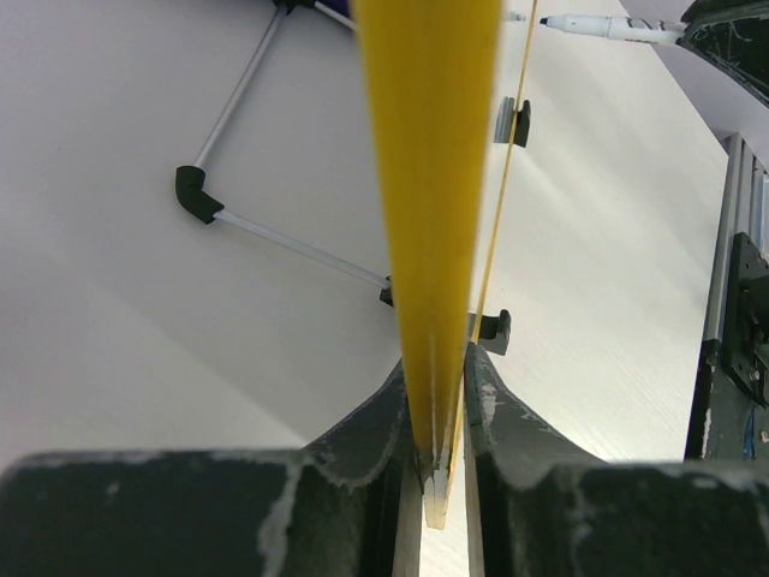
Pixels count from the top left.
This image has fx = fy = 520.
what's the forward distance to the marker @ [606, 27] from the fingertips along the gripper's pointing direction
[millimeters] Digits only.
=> 166
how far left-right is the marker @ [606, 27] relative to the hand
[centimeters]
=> right by 7.6
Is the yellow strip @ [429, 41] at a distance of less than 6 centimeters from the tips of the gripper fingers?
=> No
